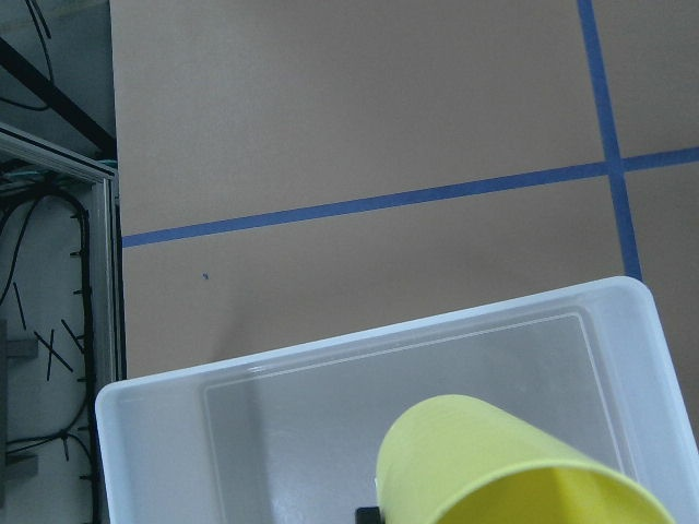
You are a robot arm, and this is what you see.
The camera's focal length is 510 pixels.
Quick one: depth of pixel (356, 283)?
(1) 38.7 centimetres
(2) 71.2 centimetres
=> 1
between pixel (617, 261) and pixel (414, 463) which is further from camera
(1) pixel (617, 261)
(2) pixel (414, 463)
=> 1
How much farther away does pixel (73, 337) sit than pixel (160, 117)?
(1) 82.7 centimetres
(2) 126.0 centimetres
=> 1
Report the depth value at pixel (451, 46).
(1) 38.8 centimetres
(2) 83.7 centimetres
=> 1
Depth of pixel (642, 18) from the viewer?
(1) 9.6 centimetres
(2) 18.5 centimetres
(3) 5.0 centimetres
(4) 35.7 centimetres
=> 4
